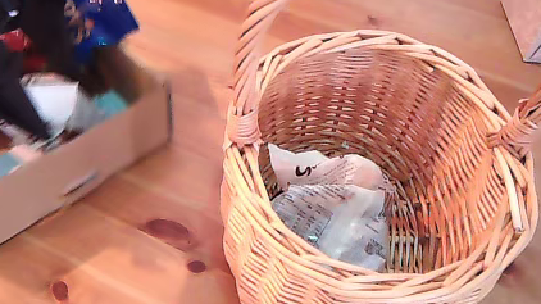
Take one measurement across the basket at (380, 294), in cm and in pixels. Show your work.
True size ≈ 17.6 cm
Opposite edges: (232, 97), (532, 171)
Size in pixels = √((532 − 232)² + (171 − 97)²) = 309 px
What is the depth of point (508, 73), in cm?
57.2
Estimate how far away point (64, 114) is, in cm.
46.5
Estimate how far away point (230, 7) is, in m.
0.638
